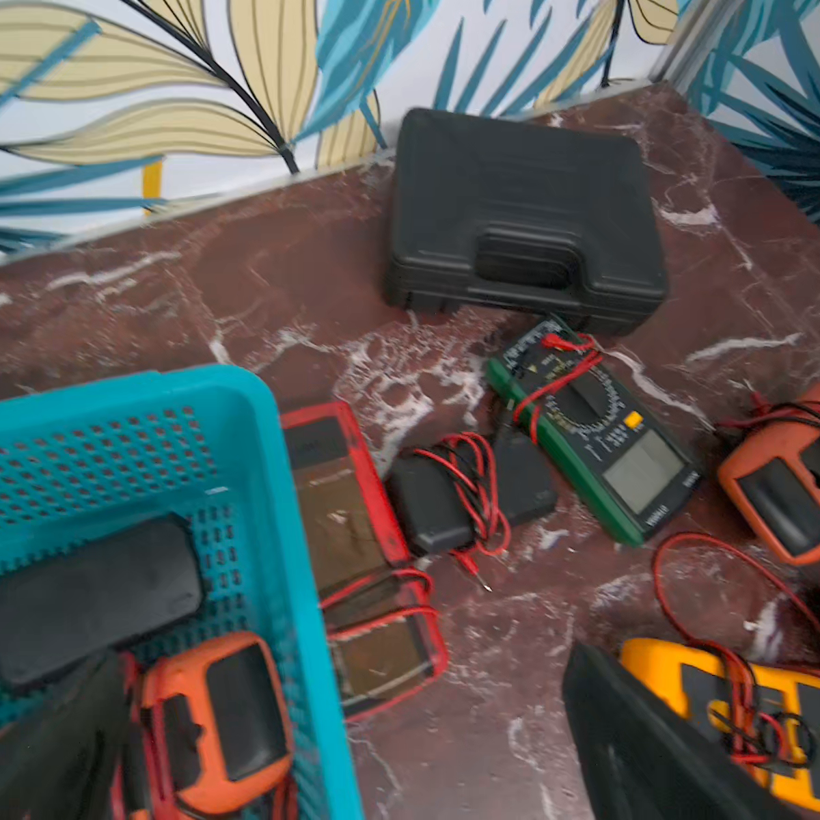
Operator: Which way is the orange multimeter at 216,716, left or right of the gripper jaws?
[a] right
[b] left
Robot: b
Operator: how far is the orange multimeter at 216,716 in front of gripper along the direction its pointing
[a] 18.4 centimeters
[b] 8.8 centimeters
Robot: b
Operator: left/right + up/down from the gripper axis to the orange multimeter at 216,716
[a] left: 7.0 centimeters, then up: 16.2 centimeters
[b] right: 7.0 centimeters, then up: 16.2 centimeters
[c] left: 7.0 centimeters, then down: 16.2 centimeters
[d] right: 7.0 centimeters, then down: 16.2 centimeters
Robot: c
